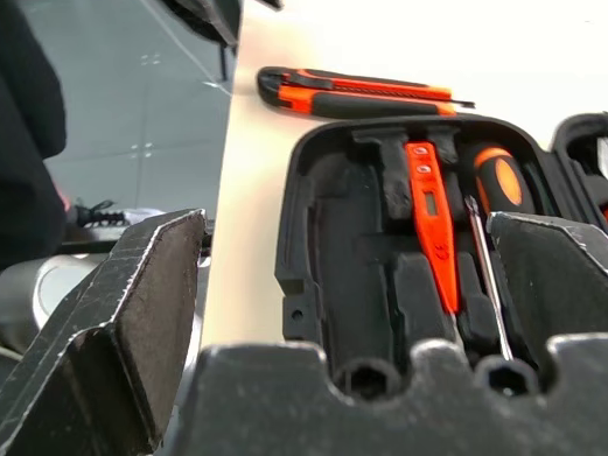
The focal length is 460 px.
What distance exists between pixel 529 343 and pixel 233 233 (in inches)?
7.56

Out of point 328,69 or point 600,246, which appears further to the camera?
point 328,69

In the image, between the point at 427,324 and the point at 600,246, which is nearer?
the point at 600,246

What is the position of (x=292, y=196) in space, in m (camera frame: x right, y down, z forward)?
(-0.006, -0.017, 0.239)

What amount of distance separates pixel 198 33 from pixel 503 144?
0.774 ft

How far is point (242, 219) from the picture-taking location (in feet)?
0.87

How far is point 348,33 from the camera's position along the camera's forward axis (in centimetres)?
37.4

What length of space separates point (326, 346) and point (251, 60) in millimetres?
244

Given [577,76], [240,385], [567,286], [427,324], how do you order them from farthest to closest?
1. [577,76]
2. [427,324]
3. [567,286]
4. [240,385]

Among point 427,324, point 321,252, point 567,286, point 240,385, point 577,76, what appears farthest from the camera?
point 577,76

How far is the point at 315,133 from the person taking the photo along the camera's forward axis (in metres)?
0.26

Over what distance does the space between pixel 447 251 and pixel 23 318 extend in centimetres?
31.5

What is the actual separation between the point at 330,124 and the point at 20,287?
0.27 m

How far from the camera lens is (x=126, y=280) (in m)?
0.06

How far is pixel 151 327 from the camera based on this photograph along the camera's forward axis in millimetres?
69

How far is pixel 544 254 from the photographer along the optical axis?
7.8 cm

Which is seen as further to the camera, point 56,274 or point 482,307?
point 56,274

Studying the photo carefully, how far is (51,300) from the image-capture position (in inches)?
14.45

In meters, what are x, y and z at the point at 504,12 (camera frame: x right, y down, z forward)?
(0.174, -0.187, 0.387)

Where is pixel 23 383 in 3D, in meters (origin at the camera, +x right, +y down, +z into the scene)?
(-0.032, 0.018, 0.055)

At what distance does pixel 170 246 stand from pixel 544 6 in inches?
17.18

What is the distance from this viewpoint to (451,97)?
1.025ft

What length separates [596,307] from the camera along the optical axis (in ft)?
0.21
